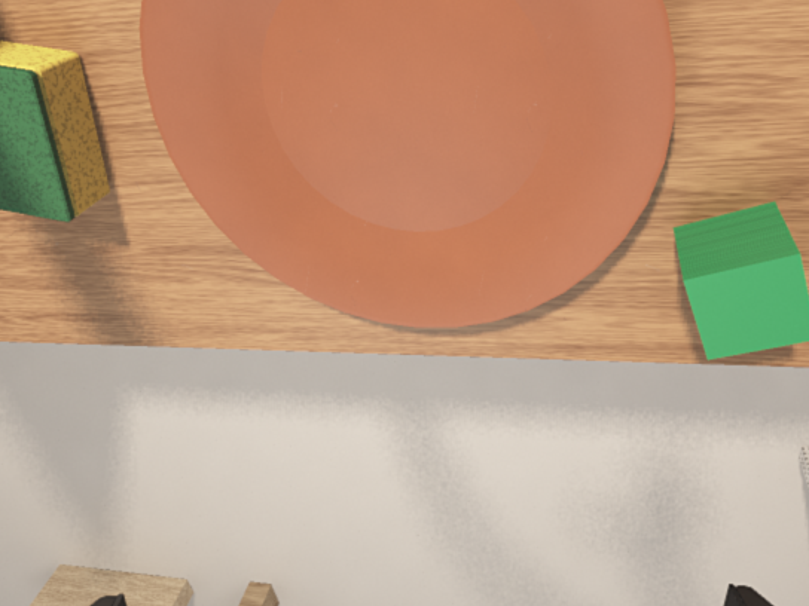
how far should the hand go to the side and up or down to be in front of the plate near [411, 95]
0.009 m left and 0.045 m up
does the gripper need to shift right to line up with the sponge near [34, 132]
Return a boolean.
false
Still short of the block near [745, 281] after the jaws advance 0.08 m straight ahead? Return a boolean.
true
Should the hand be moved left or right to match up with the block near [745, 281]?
right
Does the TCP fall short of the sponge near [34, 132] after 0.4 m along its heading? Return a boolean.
false
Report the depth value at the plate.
0.339 m
